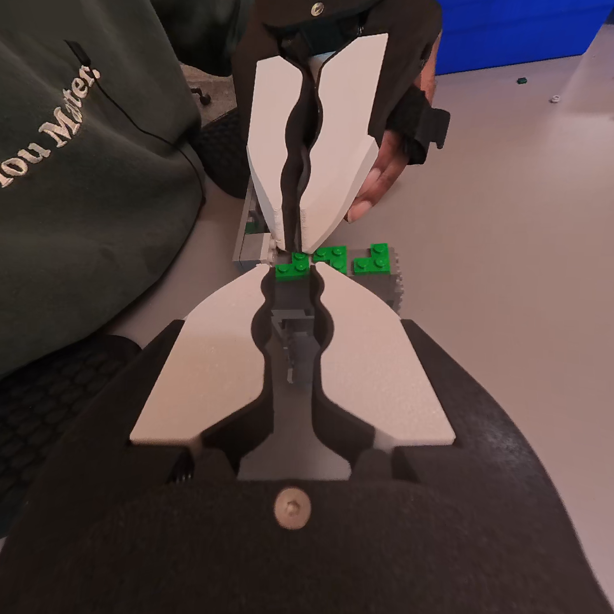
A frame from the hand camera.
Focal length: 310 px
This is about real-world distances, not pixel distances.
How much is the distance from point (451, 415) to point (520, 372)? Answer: 192 millimeters.
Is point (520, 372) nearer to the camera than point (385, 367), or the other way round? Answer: Point (385, 367).
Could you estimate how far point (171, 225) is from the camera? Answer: 302 millimeters.
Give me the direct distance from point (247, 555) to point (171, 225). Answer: 309 millimeters.
